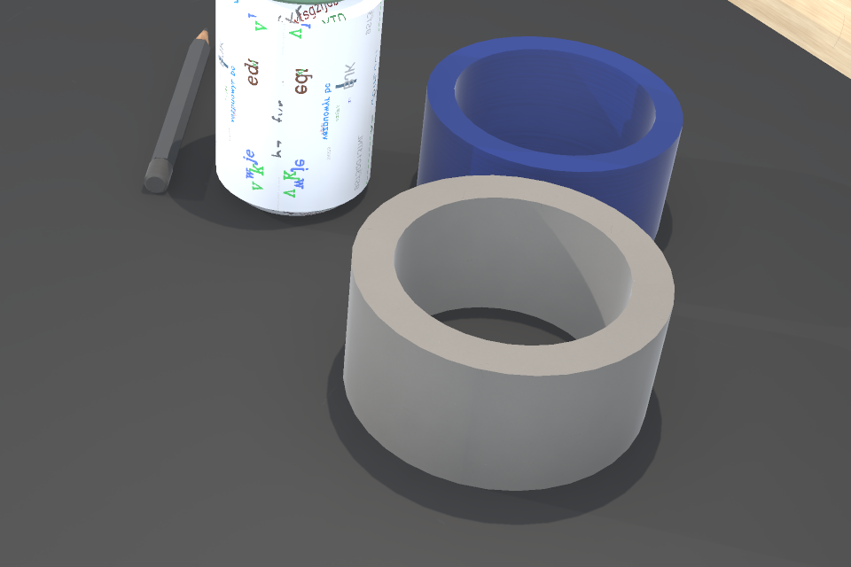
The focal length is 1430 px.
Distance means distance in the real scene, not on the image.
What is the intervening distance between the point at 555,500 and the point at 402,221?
0.10 m

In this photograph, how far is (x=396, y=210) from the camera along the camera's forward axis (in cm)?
47.1

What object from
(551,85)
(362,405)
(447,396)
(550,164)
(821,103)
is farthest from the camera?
(821,103)

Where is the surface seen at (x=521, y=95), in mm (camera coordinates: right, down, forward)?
(39, -76, 578)

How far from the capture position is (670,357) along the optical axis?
0.50 meters

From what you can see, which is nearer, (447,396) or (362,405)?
(447,396)

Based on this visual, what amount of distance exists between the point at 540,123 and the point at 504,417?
0.20 metres

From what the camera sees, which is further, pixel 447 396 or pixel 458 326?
pixel 458 326

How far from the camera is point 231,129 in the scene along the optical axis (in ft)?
1.72

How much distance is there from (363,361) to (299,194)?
10.7 centimetres

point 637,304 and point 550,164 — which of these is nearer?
point 637,304

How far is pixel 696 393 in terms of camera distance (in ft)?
1.59

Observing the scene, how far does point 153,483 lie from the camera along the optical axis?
431 mm

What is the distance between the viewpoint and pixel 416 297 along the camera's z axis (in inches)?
19.42

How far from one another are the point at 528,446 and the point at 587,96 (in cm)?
19.3

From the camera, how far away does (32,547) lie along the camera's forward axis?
1.339 ft

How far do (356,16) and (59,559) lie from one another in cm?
20.9

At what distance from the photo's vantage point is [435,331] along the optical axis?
1.392ft

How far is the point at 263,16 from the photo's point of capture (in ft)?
1.60

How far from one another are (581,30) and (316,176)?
8.25 inches

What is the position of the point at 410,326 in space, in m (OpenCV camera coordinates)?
(-0.004, 0.013, 0.425)

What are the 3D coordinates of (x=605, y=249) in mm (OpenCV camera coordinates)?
(60, -11, 473)

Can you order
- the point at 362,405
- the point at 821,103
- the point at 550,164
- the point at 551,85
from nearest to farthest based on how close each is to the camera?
the point at 362,405
the point at 550,164
the point at 551,85
the point at 821,103
